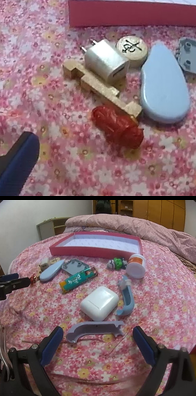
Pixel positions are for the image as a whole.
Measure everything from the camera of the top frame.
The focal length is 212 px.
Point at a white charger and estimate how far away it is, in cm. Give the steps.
Pixel: (107, 60)
Endpoints: (88, 46), (123, 77)
Size in pixels = sqrt((123 - 88)**2 + (77 - 46)**2) = 47 px
Real size ~ 3.9 cm
Distance = focal length * real size / size in pixels = 212 * 3.9 / 47 = 17.6 cm
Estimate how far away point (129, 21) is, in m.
0.219
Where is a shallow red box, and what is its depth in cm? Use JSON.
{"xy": [161, 16], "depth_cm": 21.9}
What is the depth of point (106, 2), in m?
0.194
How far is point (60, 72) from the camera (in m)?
0.180
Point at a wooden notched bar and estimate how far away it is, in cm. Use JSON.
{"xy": [98, 87], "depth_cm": 16.3}
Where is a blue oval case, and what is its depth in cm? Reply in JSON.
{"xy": [163, 87], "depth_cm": 16.4}
